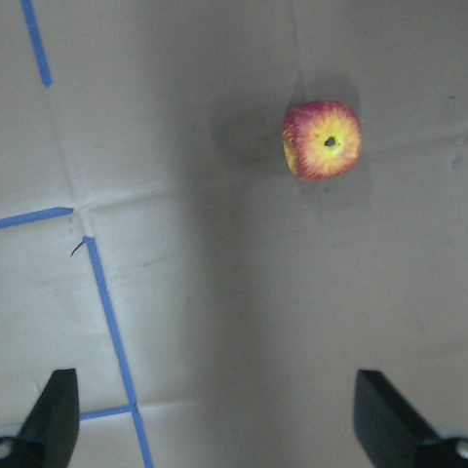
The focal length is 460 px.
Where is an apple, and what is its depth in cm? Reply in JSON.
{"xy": [321, 134], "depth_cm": 37.5}
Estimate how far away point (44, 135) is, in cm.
43.7
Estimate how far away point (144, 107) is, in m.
0.429
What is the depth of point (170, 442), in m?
0.521
